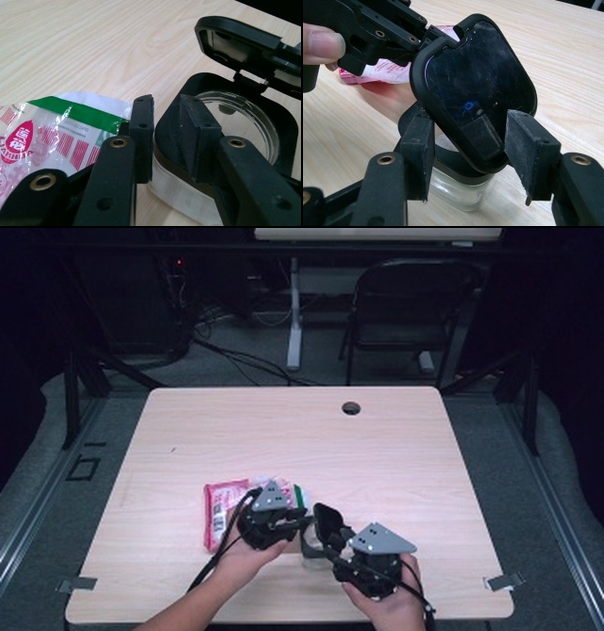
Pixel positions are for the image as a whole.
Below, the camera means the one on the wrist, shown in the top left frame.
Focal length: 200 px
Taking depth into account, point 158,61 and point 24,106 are 6.6 inches apart.
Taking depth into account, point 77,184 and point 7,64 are 9.5 inches apart.
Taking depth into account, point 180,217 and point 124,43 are 8.8 inches apart.
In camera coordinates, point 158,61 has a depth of 10.5 inches.
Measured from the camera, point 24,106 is 5.9 inches away.
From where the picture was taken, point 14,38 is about 10.6 inches away.
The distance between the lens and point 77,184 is 2.6 inches.
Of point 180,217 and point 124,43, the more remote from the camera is point 124,43.
